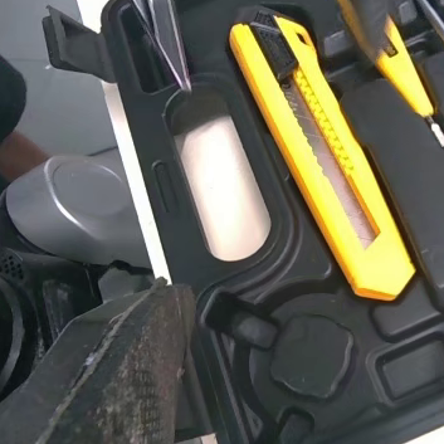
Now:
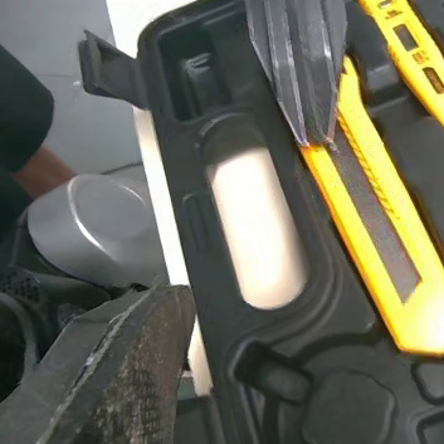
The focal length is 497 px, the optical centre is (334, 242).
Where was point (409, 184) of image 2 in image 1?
[363, 142]
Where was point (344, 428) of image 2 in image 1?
[308, 365]
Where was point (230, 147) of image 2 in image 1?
[196, 116]
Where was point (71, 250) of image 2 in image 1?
[51, 230]
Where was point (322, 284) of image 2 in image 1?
[283, 237]
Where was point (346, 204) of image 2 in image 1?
[305, 164]
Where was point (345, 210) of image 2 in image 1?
[304, 169]
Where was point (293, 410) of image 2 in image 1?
[263, 354]
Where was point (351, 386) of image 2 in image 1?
[314, 329]
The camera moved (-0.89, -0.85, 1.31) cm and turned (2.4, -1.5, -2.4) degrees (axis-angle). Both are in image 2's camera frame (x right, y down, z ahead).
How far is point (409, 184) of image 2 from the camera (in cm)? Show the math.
Same point in image 1: (363, 142)
Lens distortion: small
Without the rotation = (363, 142) rotated by (-2.4, 1.5, 2.4) degrees = (380, 165)
Disparity in x = 380 - 409 = -29 px
Pixels from centre = 380 - 334 = 46 px
Depth = (focal length * move right - pixels from centre * move ahead) / disparity = (497 * (-0.89) - 46 * 1.31) / (-29) = (-442.33 - 60.26) / (-29) = -502.59 / (-29) = 17.3 cm
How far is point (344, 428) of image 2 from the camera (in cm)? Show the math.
Same point in image 1: (308, 365)
Lens distortion: small
Without the rotation = (308, 365) rotated by (-2.4, 1.5, 2.4) degrees = (315, 386)
Disparity in y = 386 - 428 = -42 px
Pixels from centre = 386 - 242 = 144 px
Depth = (focal length * move down - pixels from centre * move ahead) / disparity = (497 * (-0.85) - 144 * 1.31) / (-42) = (-422.45 - 188.64) / (-42) = -611.09 / (-42) = 14.5 cm
